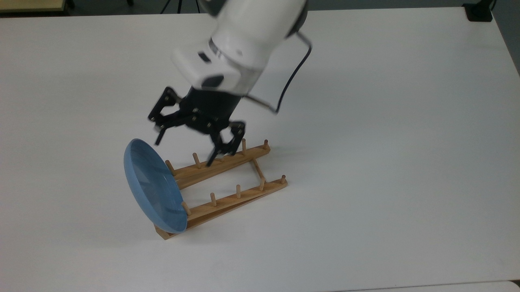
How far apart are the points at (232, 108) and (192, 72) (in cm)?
10.7
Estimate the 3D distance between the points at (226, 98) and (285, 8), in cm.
14.8
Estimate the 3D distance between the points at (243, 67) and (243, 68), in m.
0.003
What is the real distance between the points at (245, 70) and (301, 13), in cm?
15.1
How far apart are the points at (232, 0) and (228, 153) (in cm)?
24.7
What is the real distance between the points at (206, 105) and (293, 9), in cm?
17.8
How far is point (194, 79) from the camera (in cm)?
45.3
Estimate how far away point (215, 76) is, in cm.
46.5
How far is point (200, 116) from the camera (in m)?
0.56
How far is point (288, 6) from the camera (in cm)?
44.0
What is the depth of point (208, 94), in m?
0.51
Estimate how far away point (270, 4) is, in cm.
43.3
